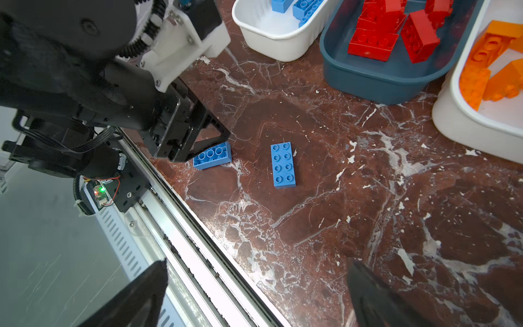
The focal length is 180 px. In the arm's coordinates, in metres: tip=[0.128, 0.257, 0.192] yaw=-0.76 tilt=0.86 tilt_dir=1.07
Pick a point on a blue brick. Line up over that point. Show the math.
Blue brick: at (284, 176)
Going straight down, the gripper lands at: (288, 249)
Error right in the picture ≈ 0.001 m
Error up in the picture ≈ 0.095 m
Picture right, in the arm's axes = (cos(yaw), sin(yaw)) = (cos(-0.76), sin(-0.76)) = (0.725, -0.689)
Picture up, in the arm's axes = (-sin(yaw), cos(yaw)) = (0.689, 0.725)
Move = error right * picture right + error up * picture up = 0.001 * (0.725, -0.689) + 0.095 * (0.689, 0.725) = (0.066, 0.068) m
New position = tip + move = (0.128, 0.257) + (0.066, 0.068) = (0.194, 0.325) m
Length of the move = sqrt(0.066^2 + 0.068^2) = 0.095 m
Lined up before the move (within 0.02 m)? 0.095 >= 0.02, so no
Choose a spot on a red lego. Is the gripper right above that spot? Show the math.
Red lego: at (418, 33)
Going straight down, the gripper lands at: (288, 249)
Error right in the picture ≈ 0.211 m
Error up in the picture ≈ 0.276 m
Picture right, in the arm's axes = (cos(yaw), sin(yaw)) = (cos(-0.76), sin(-0.76)) = (0.725, -0.689)
Picture up, in the arm's axes = (-sin(yaw), cos(yaw)) = (0.689, 0.725)
Move = error right * picture right + error up * picture up = 0.211 * (0.725, -0.689) + 0.276 * (0.689, 0.725) = (0.343, 0.055) m
New position = tip + move = (0.128, 0.257) + (0.343, 0.055) = (0.471, 0.312) m
Length of the move = sqrt(0.343^2 + 0.055^2) = 0.347 m
Lined up (within 0.02 m)? 0.347 >= 0.02, so no
